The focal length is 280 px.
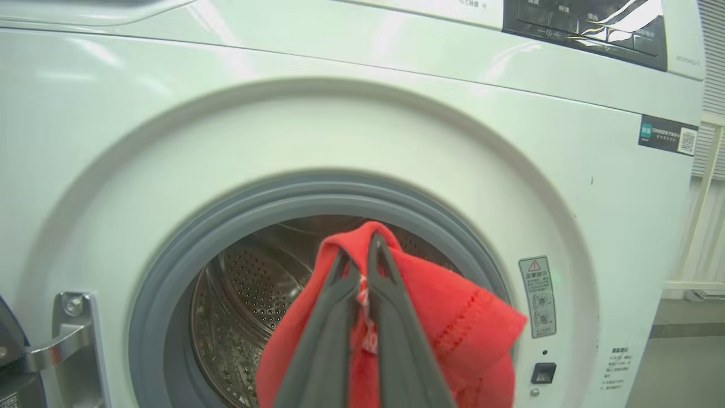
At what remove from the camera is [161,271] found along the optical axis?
19.8 cm

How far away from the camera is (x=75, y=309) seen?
0.196 metres

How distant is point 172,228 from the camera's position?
196mm

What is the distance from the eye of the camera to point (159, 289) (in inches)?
7.85

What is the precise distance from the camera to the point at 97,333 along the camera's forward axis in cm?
20.2

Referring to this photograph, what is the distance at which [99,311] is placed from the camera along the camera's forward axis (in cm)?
20.1

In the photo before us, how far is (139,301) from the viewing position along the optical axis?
0.654 ft

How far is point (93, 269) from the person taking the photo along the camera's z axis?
0.193 metres
